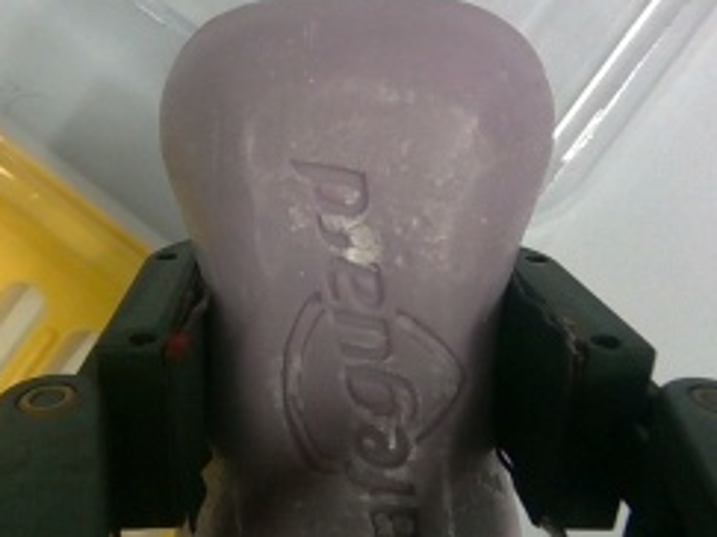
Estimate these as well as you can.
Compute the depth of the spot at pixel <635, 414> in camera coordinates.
about 7.3 centimetres
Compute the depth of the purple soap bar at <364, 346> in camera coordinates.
about 7.4 centimetres
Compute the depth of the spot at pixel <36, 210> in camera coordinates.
about 10.8 centimetres
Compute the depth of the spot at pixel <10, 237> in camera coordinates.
about 13.0 centimetres
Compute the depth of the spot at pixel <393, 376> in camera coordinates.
about 7.4 centimetres
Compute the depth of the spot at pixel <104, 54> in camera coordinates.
about 13.8 centimetres
